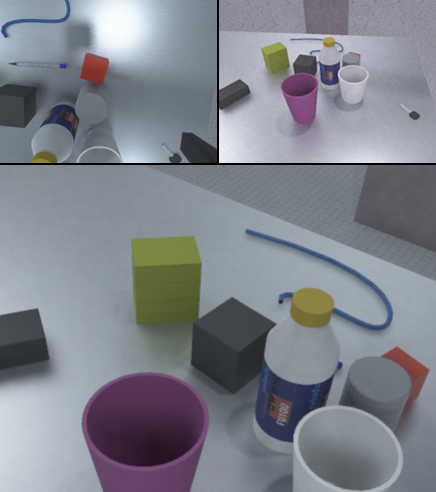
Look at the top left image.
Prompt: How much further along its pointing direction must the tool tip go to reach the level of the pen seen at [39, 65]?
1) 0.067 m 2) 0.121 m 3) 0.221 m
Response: 3

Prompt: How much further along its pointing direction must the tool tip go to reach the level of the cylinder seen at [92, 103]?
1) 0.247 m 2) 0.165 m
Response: 2

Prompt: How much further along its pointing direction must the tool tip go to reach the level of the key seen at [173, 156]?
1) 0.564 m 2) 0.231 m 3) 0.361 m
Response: 2

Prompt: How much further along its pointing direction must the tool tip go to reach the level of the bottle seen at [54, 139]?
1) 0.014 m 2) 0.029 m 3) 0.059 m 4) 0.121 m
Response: 4

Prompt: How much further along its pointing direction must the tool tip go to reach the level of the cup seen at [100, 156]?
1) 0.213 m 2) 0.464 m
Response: 1

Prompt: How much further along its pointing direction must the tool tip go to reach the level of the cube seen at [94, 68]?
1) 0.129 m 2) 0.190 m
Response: 2

